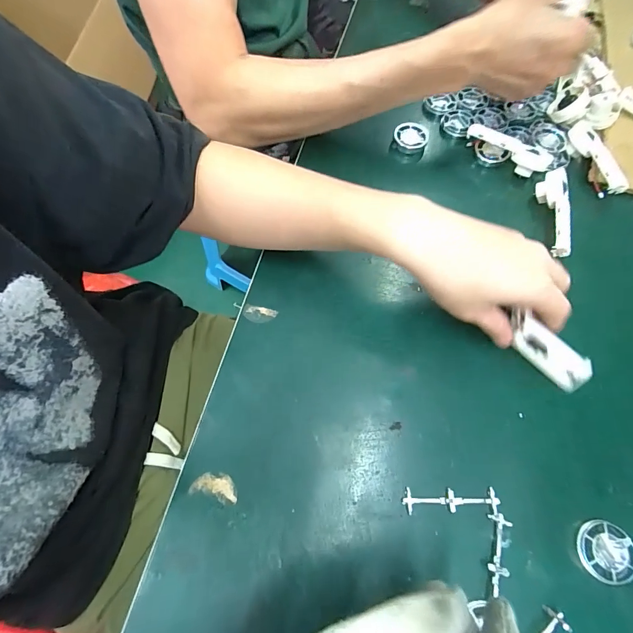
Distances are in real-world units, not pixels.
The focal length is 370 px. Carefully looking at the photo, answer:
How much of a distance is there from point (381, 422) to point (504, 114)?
1.270 feet

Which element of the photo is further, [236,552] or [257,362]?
[257,362]

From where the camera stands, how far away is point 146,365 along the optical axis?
425 millimetres

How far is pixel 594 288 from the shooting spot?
34.4 centimetres

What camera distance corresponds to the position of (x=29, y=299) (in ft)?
0.813

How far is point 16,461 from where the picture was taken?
0.960 feet

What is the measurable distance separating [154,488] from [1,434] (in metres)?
0.169

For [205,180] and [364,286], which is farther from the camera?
[364,286]

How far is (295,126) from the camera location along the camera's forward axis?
37.9 centimetres

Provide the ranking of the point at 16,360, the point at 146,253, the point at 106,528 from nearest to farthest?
the point at 16,360
the point at 146,253
the point at 106,528

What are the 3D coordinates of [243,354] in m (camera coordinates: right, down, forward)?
(-0.065, 0.034, 0.330)

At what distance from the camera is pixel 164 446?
1.352ft

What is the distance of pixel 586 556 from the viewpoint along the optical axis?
0.868 ft

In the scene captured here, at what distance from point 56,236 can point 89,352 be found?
12.1 centimetres

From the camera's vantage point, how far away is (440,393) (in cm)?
31.2

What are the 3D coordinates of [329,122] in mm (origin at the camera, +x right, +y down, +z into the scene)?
(13, -198, 379)

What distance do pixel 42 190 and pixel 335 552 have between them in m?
0.305

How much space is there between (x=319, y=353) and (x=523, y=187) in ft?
0.955

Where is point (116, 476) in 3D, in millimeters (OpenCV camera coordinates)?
(-213, 171, 396)

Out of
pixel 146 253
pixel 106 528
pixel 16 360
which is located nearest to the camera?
pixel 16 360

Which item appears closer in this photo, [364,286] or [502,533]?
[502,533]

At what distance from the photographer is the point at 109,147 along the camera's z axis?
0.243 meters

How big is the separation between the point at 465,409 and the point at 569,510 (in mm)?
100
